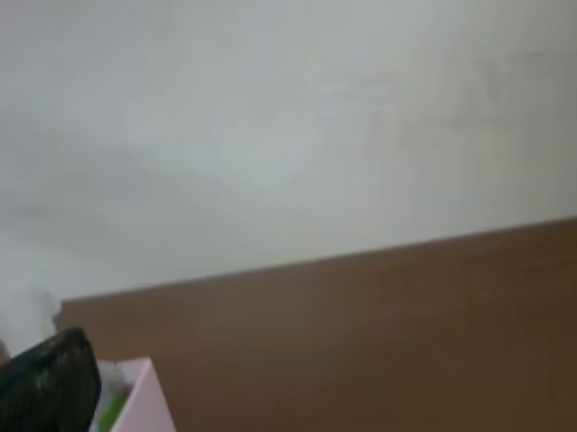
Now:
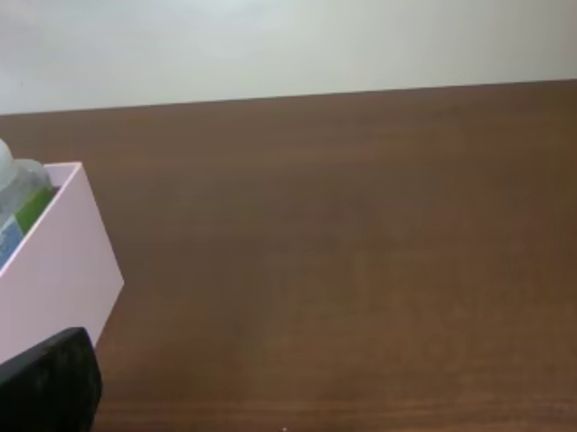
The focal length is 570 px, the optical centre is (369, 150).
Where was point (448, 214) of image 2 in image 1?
[497, 373]
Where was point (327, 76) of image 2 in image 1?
[368, 235]
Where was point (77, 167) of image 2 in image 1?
[147, 363]
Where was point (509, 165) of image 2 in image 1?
[552, 313]
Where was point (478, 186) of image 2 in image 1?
[524, 339]
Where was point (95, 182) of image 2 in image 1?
[159, 366]
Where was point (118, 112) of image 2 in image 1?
[176, 290]
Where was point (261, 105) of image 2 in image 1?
[308, 271]
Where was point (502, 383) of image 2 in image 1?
out of view
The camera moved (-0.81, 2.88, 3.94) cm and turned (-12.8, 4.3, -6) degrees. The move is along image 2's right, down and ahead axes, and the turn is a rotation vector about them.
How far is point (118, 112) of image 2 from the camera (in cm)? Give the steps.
Match in image 1: (176, 290)
Lens distortion: small
Corrected for the turn = (176, 290) rotated by (12.8, -4.3, 6) degrees = (125, 139)
Parallax in y = 139 - 112 = 27 px
Pixels from centre = 139 - 150 = -11 px
Depth = (focal length * move down - pixels from centre * move ahead) / parallax = (570 * 2.88 - (-11) * 3.94) / 27 = (1641.6 - (-43.34)) / 27 = 1684.94 / 27 = 62.4 cm
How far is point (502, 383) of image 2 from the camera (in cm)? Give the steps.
Match in image 1: out of view, so can't triangulate
Depth by eye: about 28.7 cm
